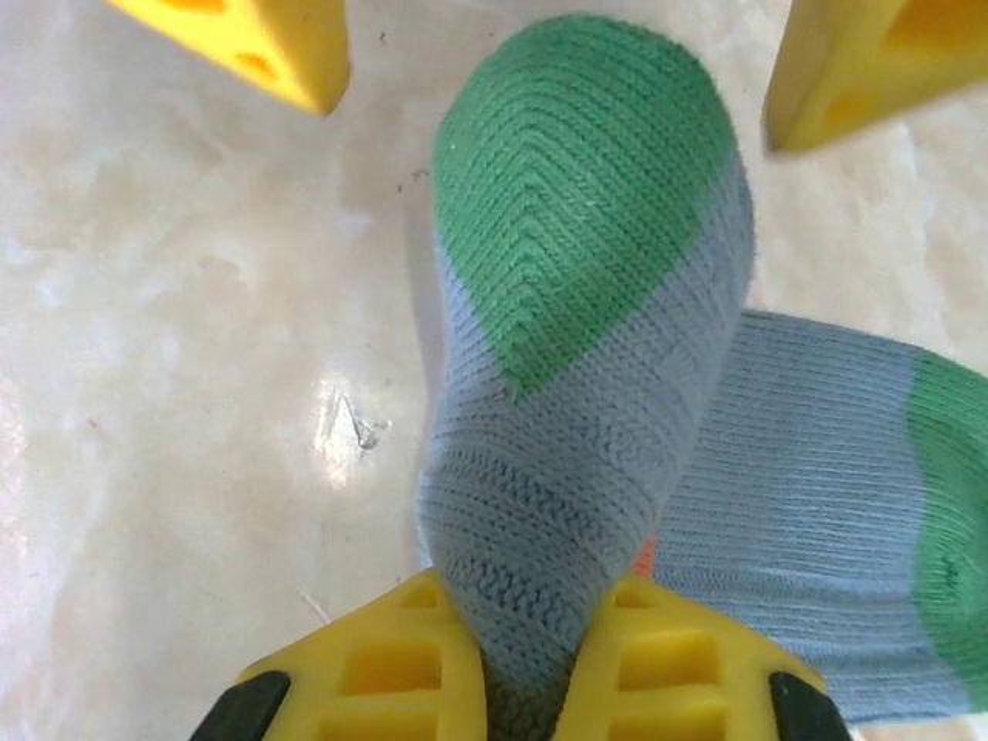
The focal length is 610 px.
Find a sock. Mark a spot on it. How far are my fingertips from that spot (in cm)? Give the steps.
Where the fingertips would meet: pixel (498, 606), depth: about 9.3 cm
Sock: pixel (595, 238), depth: about 7.8 cm
Ahead = object depth - fingertip depth = 7.8 - 9.3 = -1.5 cm
Right of the fingertips: about 1.2 cm
Down from the fingertips: about -5.3 cm
Distance = sqrt(ahead^2 + right^2 + down^2) = sqrt((-1.5)^2 + 1.2^2 + (-5.3)^2) = 5.6 cm
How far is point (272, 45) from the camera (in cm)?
8.2
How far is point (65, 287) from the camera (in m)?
0.11
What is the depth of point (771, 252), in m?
0.15
